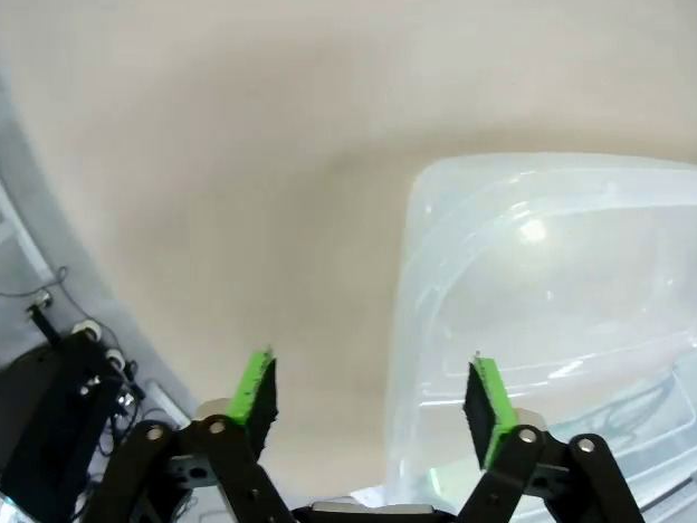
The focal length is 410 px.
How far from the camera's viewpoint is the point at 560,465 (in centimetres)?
8.6

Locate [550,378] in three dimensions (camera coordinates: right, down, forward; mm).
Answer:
(145, 83, 258)

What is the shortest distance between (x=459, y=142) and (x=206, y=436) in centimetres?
15.7

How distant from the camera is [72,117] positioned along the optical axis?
0.516 ft

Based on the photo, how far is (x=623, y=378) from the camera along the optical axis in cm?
27.0

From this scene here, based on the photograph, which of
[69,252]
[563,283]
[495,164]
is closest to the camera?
[495,164]

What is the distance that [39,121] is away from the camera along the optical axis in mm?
155

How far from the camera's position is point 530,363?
0.815ft

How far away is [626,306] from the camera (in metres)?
0.232

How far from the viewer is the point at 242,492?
0.248ft

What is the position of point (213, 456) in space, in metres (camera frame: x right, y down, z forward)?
(-0.033, 0.047, 0.086)

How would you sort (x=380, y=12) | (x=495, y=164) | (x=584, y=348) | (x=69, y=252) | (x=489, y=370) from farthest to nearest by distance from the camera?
(x=69, y=252) → (x=584, y=348) → (x=495, y=164) → (x=380, y=12) → (x=489, y=370)

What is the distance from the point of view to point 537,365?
25.1 cm

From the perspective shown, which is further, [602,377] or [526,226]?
[602,377]

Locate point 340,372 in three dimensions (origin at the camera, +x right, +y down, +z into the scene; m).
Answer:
(-0.005, 0.068, 0.240)

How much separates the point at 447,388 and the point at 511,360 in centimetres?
4.6

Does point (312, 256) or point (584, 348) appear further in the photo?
point (584, 348)

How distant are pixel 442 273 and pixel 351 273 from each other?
0.049 m

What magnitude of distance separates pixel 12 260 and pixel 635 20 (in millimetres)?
1530

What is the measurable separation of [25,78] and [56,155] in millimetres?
47

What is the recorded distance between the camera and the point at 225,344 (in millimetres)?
225

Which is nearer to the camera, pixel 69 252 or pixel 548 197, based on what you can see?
pixel 548 197

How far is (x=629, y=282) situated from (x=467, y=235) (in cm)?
12.9
